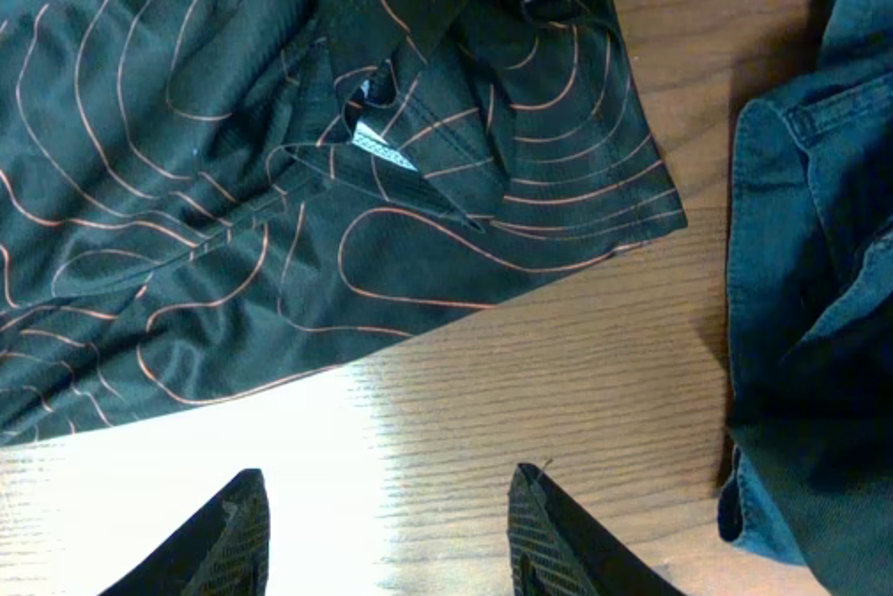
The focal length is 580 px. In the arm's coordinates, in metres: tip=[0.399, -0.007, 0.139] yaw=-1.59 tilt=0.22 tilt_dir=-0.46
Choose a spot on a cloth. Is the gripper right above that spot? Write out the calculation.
Cloth: pixel (840, 490)
Spot straight below the gripper: (352, 303)
Gap right in the picture ≈ 0.166 m
Gap up in the picture ≈ -0.051 m
Picture right, in the arm's axes = (cos(yaw), sin(yaw)) = (cos(-1.59), sin(-1.59)) = (-0.019, -1.000)
Picture up, in the arm's axes = (-sin(yaw), cos(yaw)) = (1.000, -0.019)
Move = gap right × picture right + gap up × picture up = 0.166 × (-0.019, -1.000) + (-0.051) × (1.000, -0.019) = (-0.054, -0.165) m
New position = tip + move = (0.399, -0.007) + (-0.054, -0.165) = (0.345, -0.172) m
Length of the move = √((-0.054)² + (-0.165)²) = 0.174 m
Lined up (within 0.02 m)? 0.174 ≥ 0.02, so no
